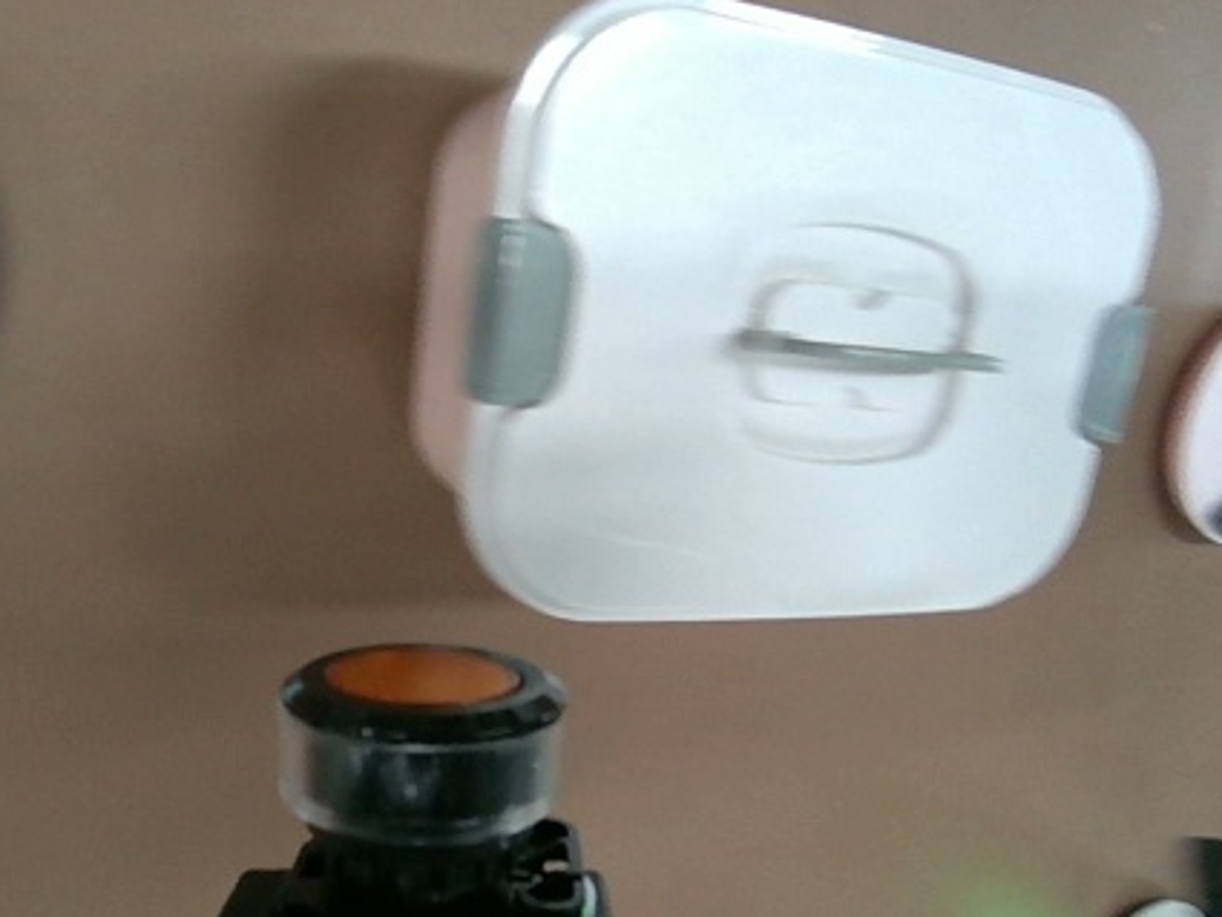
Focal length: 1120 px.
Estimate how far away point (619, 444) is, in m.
0.428
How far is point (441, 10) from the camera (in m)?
0.507
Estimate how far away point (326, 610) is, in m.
0.569
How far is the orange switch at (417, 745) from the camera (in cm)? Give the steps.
Physical span ≈ 3.3 cm
Opposite edges: (286, 745), (556, 745)
Apparent span = 556 - 286 = 270 px
Depth = focal length · physical span / apparent span = 1120 · 3.3 / 270 = 13.7 cm
